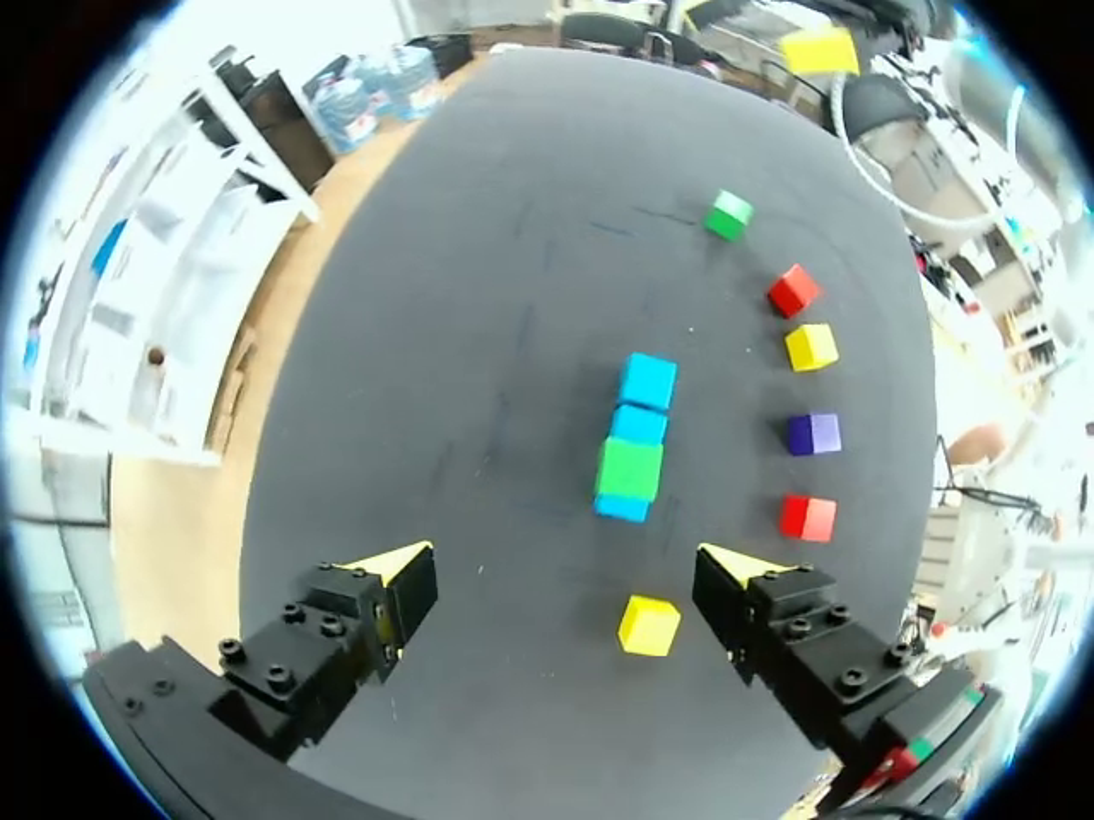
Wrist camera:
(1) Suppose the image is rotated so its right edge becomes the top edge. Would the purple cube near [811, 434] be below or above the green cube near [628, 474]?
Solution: above
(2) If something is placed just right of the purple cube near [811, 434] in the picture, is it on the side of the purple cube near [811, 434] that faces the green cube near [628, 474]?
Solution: no
